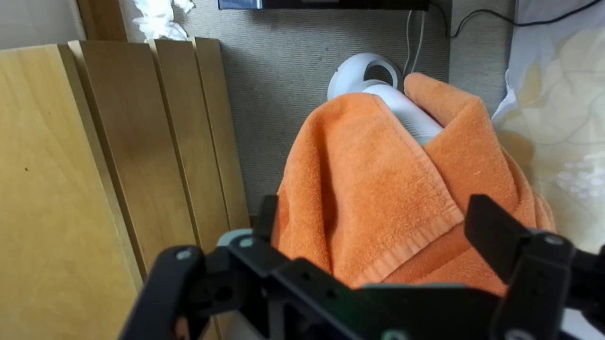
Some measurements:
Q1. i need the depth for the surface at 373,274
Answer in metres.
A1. 0.263 m

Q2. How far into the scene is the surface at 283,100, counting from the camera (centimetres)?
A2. 117.9 cm

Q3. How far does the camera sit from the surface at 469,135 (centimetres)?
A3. 28.3 cm

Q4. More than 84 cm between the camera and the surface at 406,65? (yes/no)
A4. yes

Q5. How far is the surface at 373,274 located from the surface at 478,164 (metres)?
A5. 0.122 m

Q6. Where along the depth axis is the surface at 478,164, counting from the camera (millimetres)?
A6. 279 mm

